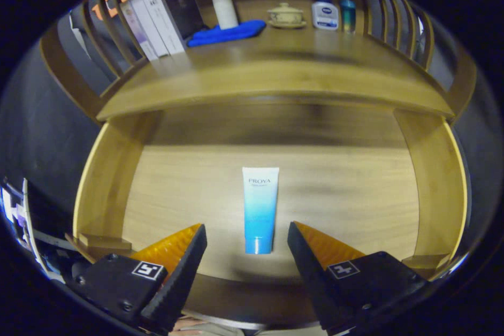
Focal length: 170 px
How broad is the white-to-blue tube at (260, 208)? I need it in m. 0.037 m
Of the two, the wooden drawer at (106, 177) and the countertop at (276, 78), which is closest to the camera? The countertop
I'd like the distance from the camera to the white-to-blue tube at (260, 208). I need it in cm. 19.2 cm
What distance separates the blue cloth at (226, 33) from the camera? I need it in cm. 23.7 cm
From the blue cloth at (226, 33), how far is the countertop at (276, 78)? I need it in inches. 8.5 in
